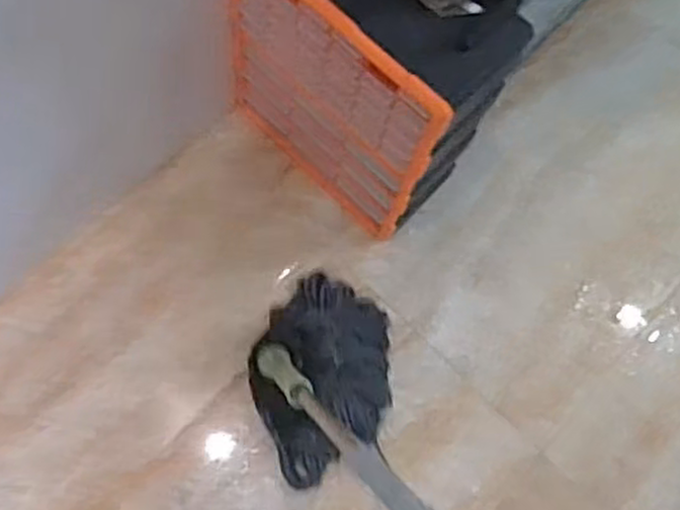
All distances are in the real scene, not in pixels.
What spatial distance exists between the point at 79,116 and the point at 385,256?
54.9cm

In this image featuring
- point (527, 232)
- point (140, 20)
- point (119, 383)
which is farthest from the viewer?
point (527, 232)

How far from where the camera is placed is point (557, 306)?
1355mm

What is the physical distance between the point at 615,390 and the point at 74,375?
90.3cm

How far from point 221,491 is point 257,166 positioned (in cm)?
54.7

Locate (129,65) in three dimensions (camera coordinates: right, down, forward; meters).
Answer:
(-0.329, -0.295, 1.155)

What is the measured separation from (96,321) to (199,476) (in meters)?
0.298

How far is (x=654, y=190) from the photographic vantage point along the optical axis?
56.35 inches

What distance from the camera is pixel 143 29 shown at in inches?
44.12

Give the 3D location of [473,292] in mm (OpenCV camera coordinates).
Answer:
(233, 65, 1343)

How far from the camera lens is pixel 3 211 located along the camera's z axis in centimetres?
116.0

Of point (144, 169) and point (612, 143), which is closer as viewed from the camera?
point (144, 169)

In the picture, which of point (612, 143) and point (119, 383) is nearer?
point (119, 383)

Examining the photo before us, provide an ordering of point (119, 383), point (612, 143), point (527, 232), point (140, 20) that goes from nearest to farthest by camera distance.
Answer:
1. point (140, 20)
2. point (119, 383)
3. point (527, 232)
4. point (612, 143)

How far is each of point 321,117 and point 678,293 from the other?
735 millimetres

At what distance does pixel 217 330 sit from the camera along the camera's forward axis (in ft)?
4.060

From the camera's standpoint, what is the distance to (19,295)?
1260 millimetres

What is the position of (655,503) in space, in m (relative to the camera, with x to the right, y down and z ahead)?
(0.510, 0.400, 1.269)

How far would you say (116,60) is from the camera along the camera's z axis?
3.703 ft

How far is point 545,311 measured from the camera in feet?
4.444

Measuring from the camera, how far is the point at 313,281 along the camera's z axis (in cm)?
127.3

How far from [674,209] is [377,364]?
0.652m
